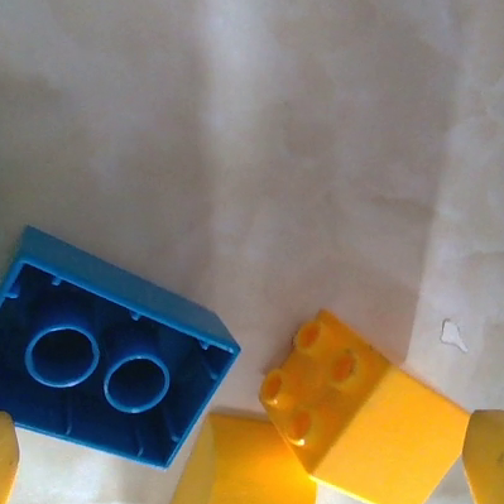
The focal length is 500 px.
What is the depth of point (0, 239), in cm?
10.4
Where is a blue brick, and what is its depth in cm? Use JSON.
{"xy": [92, 363], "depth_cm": 10.0}
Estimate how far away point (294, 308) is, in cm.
13.3
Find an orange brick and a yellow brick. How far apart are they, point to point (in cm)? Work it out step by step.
Orange brick: pixel (364, 426), depth: about 11.0 cm
Yellow brick: pixel (245, 465), depth: about 12.6 cm
Gap in the image plane: about 3.0 cm
Depth gap = 12.6 - 11.0 = 1.6 cm
Total distance = sqrt(gap in the image plane^2 + depth gap^2) = sqrt(3.0^2 + 1.6^2) = 3.4 cm
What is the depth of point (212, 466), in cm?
12.4
